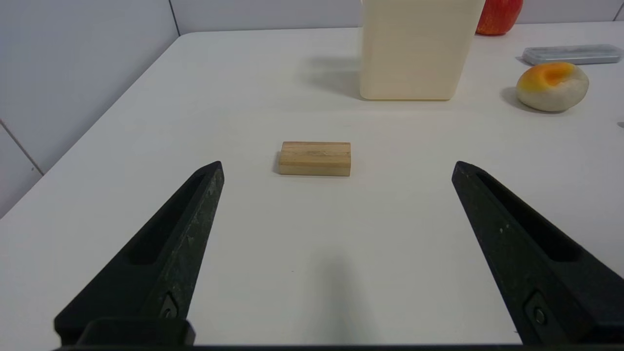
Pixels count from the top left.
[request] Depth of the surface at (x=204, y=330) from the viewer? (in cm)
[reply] It's 18.2 cm away.
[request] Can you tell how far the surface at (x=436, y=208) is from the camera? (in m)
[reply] Approximately 0.245 m.
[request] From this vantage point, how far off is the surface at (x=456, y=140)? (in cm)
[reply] Its depth is about 31.1 cm.
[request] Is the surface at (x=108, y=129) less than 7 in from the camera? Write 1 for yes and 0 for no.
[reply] 0
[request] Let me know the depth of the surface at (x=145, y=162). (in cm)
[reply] Roughly 30.3 cm from the viewpoint.
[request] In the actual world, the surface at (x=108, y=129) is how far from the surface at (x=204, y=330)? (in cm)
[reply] Estimated: 27.5 cm.
